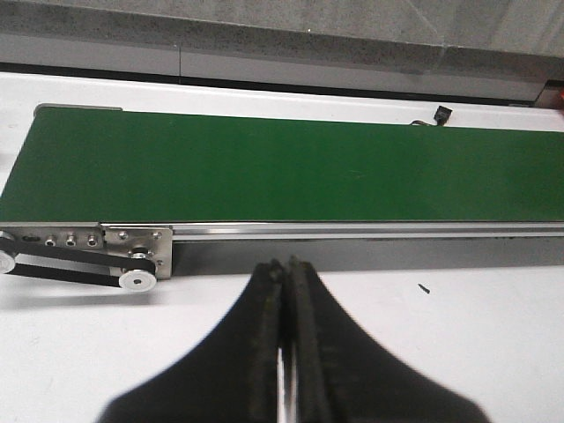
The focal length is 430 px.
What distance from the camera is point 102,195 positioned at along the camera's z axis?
348 millimetres

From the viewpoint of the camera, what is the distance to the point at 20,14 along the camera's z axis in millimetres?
519

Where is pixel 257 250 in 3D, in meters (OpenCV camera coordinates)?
(-0.025, 0.058, 0.425)

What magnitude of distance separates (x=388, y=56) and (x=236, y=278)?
0.405 meters

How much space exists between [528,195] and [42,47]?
23.46 inches

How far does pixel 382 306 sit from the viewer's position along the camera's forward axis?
1.312 ft

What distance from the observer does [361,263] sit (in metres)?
0.433

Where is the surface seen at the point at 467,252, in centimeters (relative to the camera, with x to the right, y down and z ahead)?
(19.8, 6.5, 46.7)

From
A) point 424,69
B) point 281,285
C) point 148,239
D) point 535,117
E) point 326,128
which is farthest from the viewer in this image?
point 535,117

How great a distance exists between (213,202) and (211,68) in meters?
0.313

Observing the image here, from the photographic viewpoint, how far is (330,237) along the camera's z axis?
0.381m

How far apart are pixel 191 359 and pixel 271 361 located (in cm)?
1.3

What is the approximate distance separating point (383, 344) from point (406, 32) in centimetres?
46.2

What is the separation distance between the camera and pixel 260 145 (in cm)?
42.9

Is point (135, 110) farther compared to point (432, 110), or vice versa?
point (432, 110)

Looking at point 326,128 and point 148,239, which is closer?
point 148,239

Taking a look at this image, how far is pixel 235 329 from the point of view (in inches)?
3.26

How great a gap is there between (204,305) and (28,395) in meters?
0.137

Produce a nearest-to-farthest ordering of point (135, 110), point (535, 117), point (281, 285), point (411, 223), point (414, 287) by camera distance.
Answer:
point (281, 285), point (411, 223), point (414, 287), point (135, 110), point (535, 117)

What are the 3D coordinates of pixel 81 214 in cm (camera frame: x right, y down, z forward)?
(-15.3, 1.7, 33.0)

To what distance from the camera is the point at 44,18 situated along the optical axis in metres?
0.527

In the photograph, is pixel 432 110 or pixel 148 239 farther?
pixel 432 110

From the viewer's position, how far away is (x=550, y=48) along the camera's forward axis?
688 mm
